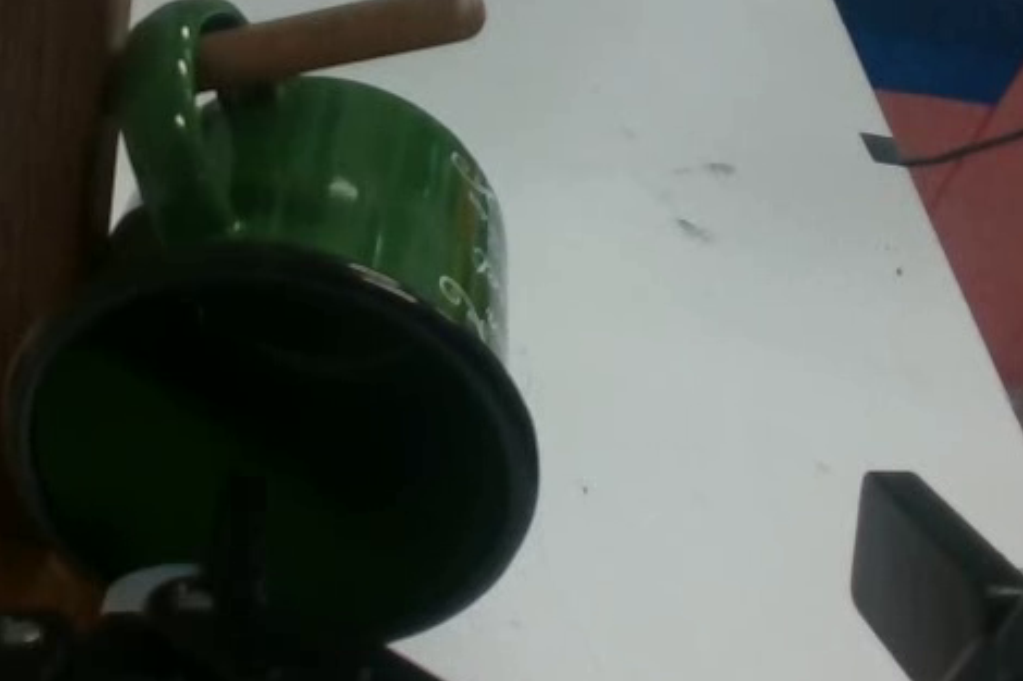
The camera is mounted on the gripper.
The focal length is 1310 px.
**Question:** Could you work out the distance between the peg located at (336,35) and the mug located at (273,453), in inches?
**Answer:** around 3.7 inches

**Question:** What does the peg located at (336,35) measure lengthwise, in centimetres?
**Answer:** around 4.7 centimetres

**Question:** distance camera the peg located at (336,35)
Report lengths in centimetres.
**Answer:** around 20.5 centimetres

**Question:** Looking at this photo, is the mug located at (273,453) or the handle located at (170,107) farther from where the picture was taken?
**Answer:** the mug

